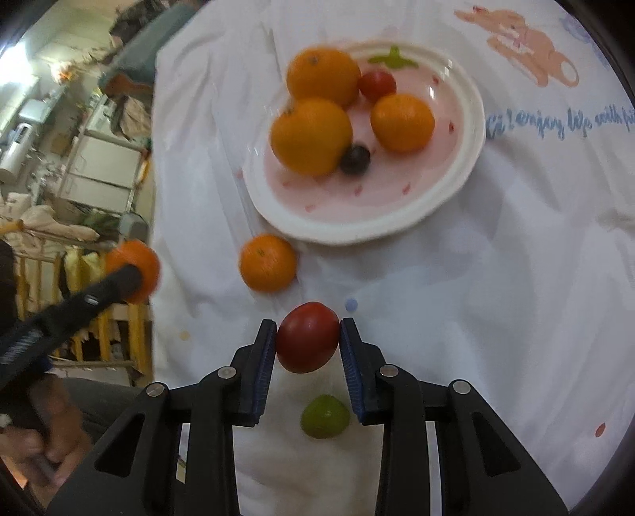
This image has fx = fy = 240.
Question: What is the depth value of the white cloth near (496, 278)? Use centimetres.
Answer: From the lens, the white cloth near (496, 278) is about 10.6 cm away.

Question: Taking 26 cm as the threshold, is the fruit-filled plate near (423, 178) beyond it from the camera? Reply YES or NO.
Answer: NO.

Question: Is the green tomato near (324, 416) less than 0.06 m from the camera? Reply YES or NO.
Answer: NO.

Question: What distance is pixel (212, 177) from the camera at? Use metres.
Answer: Along the camera's viewing axis, pixel (212, 177) is 0.241 m out.

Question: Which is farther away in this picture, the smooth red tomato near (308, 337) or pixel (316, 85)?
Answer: Of the smooth red tomato near (308, 337) and pixel (316, 85), the one sitting further away is pixel (316, 85).

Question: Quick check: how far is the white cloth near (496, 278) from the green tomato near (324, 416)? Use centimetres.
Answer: Taking depth into account, the white cloth near (496, 278) and the green tomato near (324, 416) are 13.2 cm apart.

